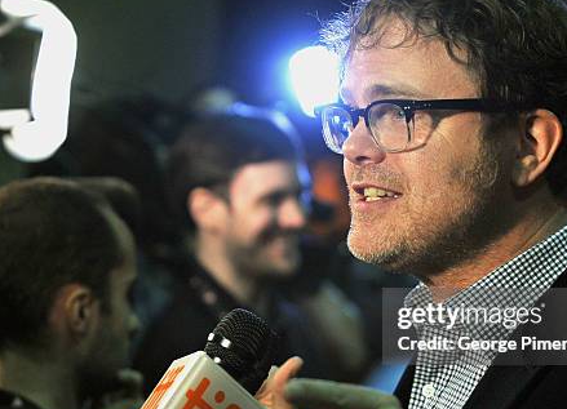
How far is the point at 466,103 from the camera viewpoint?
192 centimetres

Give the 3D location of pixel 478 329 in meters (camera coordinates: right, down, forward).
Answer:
(0.33, 0.21, 1.85)

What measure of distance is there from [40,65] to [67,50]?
14 centimetres

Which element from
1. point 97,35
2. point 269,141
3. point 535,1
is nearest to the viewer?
point 535,1

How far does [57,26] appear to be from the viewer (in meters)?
3.36

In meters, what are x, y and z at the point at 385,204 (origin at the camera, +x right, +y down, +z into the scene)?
(0.18, 0.00, 1.92)

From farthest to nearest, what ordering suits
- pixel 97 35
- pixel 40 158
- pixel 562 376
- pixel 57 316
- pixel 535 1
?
pixel 97 35
pixel 40 158
pixel 57 316
pixel 535 1
pixel 562 376

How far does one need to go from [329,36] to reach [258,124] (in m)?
1.96

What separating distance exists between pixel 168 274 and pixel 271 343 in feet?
9.62

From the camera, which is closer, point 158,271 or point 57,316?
point 57,316

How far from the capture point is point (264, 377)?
154 centimetres

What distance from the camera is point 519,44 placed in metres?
1.94

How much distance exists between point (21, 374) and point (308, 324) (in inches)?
95.6

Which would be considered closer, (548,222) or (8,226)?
(548,222)

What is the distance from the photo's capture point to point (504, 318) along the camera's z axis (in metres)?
1.82

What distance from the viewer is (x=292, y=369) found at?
133cm

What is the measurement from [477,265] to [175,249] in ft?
9.21

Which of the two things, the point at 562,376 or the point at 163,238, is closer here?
the point at 562,376

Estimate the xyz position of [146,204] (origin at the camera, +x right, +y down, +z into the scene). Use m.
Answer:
(-0.63, 0.00, 5.03)

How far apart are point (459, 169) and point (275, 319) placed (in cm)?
241

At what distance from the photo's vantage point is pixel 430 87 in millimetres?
1926

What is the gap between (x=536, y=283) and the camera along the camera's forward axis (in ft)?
6.06

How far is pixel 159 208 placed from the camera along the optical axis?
16.6ft
